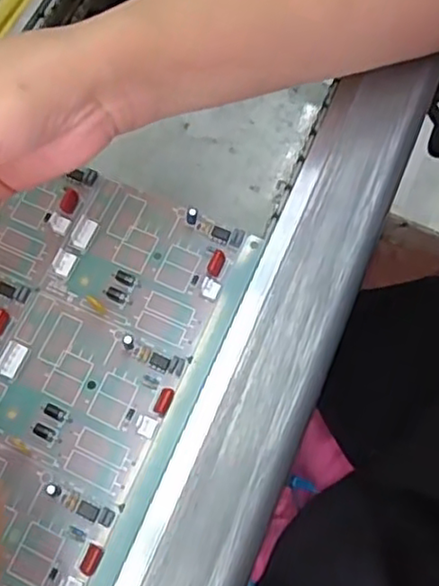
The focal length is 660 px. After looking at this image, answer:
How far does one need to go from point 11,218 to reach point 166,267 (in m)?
0.087

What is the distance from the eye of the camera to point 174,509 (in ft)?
0.927

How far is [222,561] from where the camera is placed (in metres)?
0.278

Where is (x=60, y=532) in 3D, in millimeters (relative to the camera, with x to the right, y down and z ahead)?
(-69, 103, 284)

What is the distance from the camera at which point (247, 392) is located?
11.95 inches

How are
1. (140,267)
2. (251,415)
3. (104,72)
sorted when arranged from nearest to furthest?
(104,72)
(251,415)
(140,267)

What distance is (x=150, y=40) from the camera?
26.2 cm

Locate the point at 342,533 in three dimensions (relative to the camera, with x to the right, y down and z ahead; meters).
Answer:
(0.060, 0.121, 0.351)

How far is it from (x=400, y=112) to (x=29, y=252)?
8.26 inches

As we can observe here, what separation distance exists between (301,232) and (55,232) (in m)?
0.125

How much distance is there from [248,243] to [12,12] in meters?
0.199

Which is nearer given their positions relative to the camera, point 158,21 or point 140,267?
point 158,21

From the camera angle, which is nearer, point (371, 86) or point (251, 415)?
point (251, 415)

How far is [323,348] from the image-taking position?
0.312 m

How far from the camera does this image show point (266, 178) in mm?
471

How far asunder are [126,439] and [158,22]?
0.183 meters

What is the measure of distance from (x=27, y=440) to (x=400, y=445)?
0.571 ft

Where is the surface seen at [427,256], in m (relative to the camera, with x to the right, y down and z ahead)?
(0.194, -0.036, 0.651)

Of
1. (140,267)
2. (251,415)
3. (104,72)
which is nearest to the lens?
(104,72)

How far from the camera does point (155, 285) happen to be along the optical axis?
329 millimetres

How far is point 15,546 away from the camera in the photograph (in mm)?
281

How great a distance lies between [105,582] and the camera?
278 millimetres
